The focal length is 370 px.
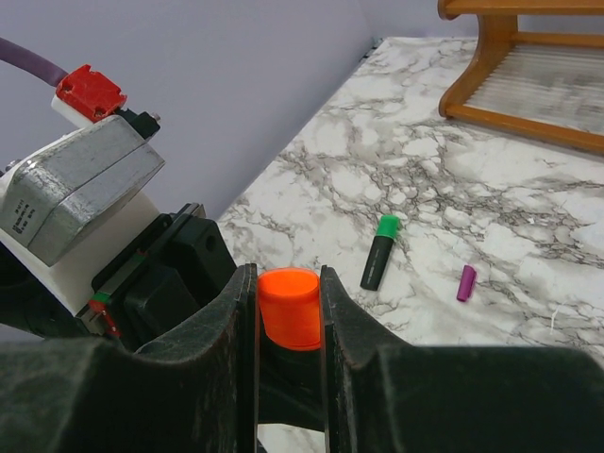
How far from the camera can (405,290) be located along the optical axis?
17.86 inches

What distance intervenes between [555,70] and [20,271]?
0.66m

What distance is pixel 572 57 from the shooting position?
52.9 centimetres

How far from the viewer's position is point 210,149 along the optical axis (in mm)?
699

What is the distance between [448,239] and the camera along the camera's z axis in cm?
46.4

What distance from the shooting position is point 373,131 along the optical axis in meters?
0.64

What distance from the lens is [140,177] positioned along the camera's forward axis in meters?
0.12

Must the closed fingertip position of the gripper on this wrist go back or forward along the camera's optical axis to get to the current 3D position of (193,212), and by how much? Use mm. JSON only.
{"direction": "forward", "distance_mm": 41}

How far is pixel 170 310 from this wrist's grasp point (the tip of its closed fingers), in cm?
5.1

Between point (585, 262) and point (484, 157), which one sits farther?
point (484, 157)

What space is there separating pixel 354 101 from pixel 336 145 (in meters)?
0.12

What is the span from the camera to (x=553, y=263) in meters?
0.39

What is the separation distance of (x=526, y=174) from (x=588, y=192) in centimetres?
7.0

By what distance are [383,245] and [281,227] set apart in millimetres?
196

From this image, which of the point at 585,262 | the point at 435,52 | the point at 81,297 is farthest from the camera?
the point at 435,52

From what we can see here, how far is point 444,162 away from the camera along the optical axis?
0.53m

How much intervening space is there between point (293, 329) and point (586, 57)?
615mm

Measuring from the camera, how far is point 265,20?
2.210 feet

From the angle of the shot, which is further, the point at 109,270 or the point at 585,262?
the point at 585,262

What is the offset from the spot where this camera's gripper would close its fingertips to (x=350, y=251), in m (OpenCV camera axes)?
(0.070, 0.012, 0.375)

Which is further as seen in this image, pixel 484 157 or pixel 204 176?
pixel 204 176

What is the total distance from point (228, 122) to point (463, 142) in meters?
0.42

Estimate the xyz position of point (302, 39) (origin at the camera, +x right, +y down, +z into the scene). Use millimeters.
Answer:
(-5, -380, 735)

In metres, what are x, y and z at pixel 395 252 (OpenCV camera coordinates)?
(0.120, 0.031, 0.490)

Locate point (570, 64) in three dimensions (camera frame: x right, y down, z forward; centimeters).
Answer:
(38.1, -23.6, 52.4)

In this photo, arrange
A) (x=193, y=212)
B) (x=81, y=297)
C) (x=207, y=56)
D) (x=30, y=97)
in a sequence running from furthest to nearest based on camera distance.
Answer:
(x=207, y=56), (x=30, y=97), (x=193, y=212), (x=81, y=297)

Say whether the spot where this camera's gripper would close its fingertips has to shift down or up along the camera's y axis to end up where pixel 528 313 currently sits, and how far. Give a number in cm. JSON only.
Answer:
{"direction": "down", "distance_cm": 6.7}
